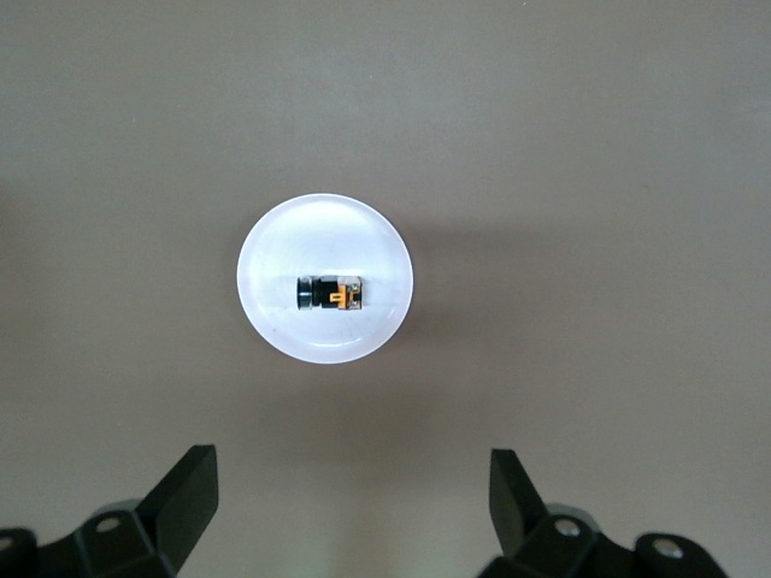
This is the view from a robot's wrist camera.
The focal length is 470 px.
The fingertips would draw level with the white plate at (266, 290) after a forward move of 14.0 in.
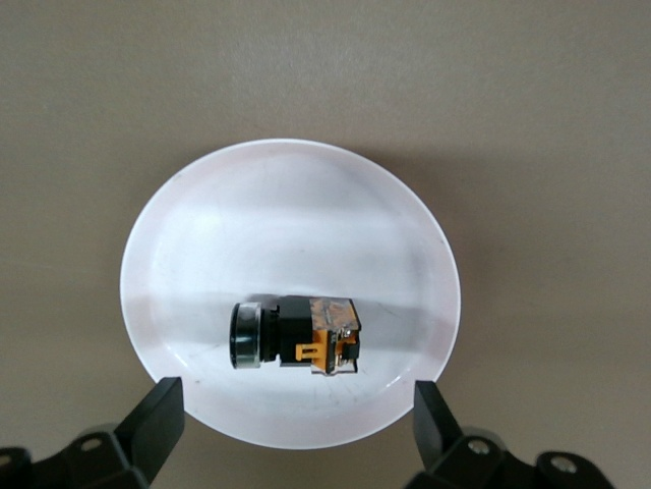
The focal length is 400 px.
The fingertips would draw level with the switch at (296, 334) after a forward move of 1.5 in.
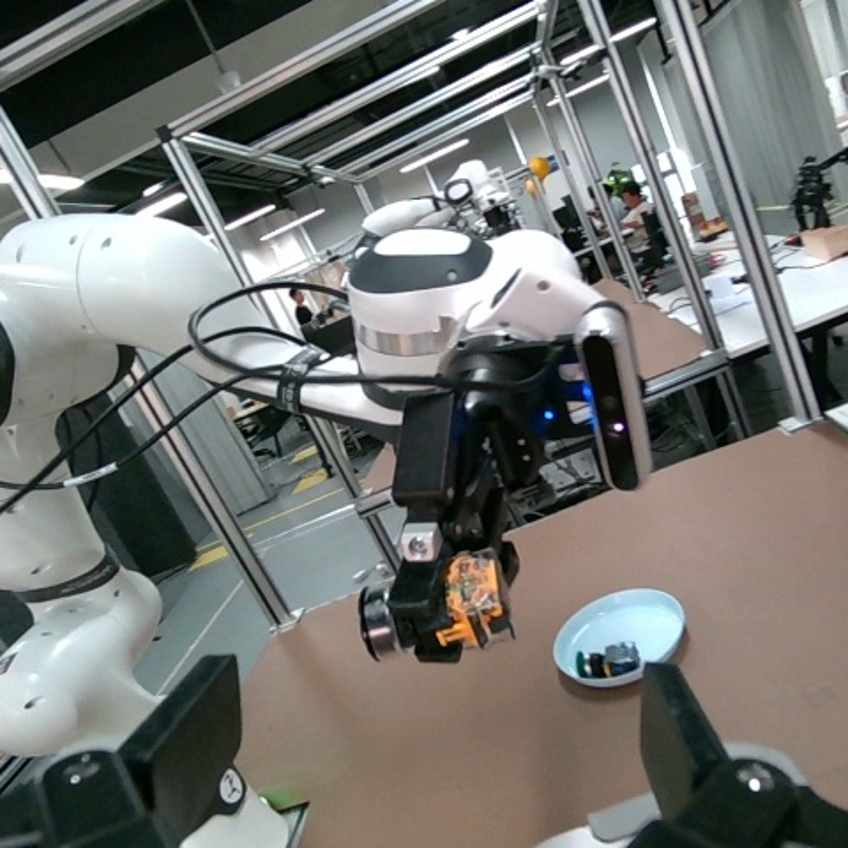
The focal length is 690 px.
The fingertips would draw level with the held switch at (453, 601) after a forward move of 9.3 in.
